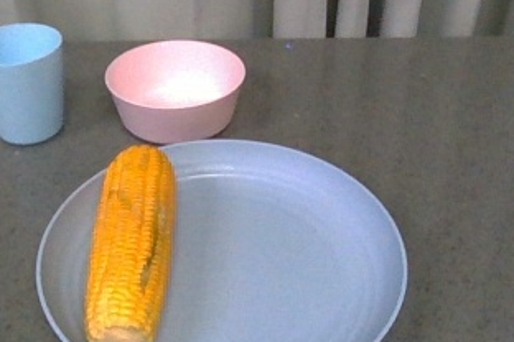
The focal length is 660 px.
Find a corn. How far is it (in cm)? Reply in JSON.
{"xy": [129, 277], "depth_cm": 36.0}
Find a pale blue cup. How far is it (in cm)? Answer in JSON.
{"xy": [30, 102], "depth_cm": 52.0}
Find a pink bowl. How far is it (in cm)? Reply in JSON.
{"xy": [175, 87], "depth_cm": 60.2}
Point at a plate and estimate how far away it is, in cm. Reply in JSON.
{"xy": [289, 272], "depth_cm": 41.4}
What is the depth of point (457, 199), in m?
0.482
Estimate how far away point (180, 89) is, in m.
0.602
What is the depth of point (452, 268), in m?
0.424
